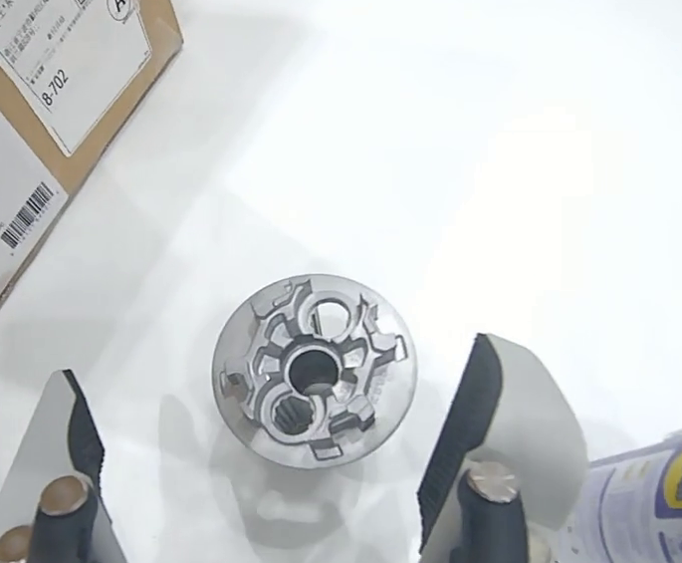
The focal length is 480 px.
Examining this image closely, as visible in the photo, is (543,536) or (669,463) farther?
(669,463)

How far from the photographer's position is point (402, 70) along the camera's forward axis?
0.255 metres

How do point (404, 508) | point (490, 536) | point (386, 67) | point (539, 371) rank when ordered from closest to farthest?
point (490, 536), point (539, 371), point (404, 508), point (386, 67)

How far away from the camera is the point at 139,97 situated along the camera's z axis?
0.249m

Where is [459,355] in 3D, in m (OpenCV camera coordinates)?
(0.046, 0.030, 0.191)

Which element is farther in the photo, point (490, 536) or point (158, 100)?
point (158, 100)

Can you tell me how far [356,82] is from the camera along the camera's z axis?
25.4 centimetres

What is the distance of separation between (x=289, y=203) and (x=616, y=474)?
0.162 meters

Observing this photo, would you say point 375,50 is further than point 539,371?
Yes

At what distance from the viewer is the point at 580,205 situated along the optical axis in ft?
0.714

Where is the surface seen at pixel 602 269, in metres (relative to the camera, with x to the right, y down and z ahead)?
(0.106, -0.004, 0.204)

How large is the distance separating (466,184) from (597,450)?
120 millimetres

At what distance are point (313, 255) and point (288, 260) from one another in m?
0.011

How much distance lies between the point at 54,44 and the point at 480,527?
0.735 ft

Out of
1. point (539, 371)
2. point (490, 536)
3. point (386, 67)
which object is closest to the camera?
point (490, 536)

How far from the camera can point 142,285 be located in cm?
21.0

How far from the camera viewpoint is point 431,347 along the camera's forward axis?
19.2 centimetres

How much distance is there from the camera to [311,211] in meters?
0.222

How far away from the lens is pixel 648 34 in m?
0.258

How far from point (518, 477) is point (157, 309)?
167 mm

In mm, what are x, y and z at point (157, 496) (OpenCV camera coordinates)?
(-69, 82, 171)

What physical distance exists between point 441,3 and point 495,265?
0.516 ft

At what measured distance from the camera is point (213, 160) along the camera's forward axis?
0.238 meters
